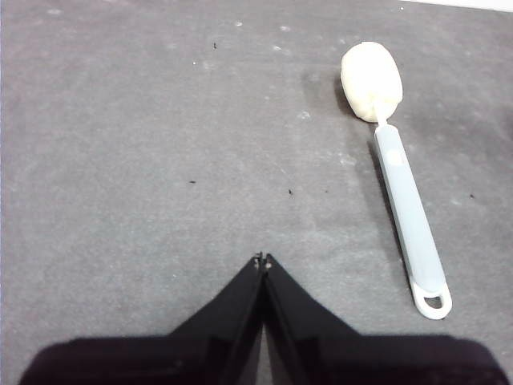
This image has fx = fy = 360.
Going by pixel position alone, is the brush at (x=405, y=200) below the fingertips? No.
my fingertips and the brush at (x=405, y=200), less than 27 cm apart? Yes.
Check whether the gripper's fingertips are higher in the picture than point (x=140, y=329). Yes.
